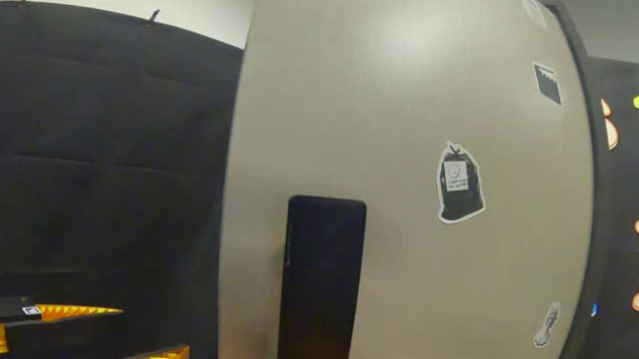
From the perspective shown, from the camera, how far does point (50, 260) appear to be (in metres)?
0.602

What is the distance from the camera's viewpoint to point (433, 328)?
0.148 m

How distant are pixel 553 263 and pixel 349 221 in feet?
0.529

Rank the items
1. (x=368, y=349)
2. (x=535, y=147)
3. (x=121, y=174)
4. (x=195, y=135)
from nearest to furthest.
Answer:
(x=368, y=349)
(x=535, y=147)
(x=121, y=174)
(x=195, y=135)

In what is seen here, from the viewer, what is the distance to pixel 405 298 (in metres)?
0.147

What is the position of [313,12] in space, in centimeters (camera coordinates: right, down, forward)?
(-0.2, -11.0, 16.3)

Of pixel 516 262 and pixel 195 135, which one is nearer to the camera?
pixel 516 262

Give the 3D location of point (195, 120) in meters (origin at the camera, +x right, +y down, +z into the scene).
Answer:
(-0.361, -0.210, 0.898)

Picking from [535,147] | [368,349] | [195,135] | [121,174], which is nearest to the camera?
[368,349]

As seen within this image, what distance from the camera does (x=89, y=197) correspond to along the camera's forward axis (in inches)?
27.01

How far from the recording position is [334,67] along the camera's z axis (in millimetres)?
157

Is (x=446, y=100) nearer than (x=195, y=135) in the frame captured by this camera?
Yes

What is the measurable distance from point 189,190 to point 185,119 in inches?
9.33

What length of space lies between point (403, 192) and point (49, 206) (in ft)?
2.834

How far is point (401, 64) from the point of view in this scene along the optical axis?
163 mm

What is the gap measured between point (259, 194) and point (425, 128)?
91 mm

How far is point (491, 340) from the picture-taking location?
0.508ft

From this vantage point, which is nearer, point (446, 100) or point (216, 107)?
point (446, 100)

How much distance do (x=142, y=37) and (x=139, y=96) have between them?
0.222 meters

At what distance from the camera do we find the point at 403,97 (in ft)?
0.524

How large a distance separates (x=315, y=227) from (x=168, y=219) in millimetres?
836

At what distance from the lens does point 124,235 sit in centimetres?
74.2

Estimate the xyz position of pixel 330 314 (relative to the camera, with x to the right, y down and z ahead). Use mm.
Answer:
(4, 55, 108)
